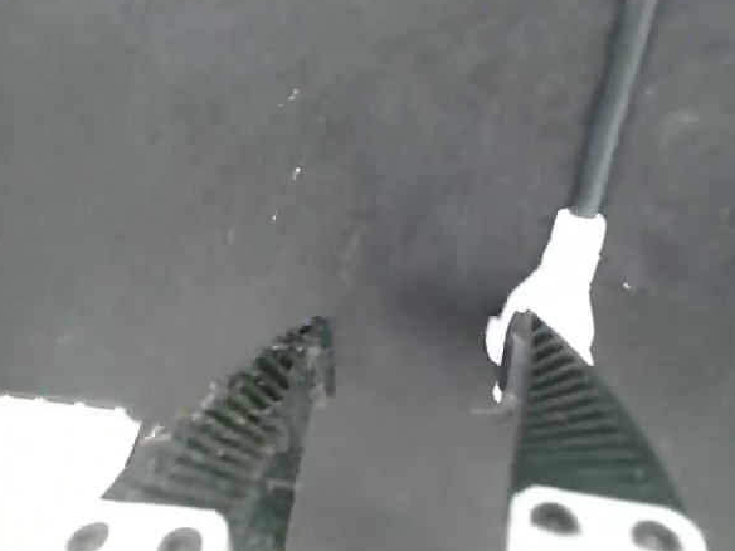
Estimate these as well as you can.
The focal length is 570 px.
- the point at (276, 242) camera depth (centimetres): 14.4
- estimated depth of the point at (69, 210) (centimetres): 14.6
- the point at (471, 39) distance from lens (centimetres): 10.8
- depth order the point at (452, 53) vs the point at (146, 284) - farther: point at (146, 284)
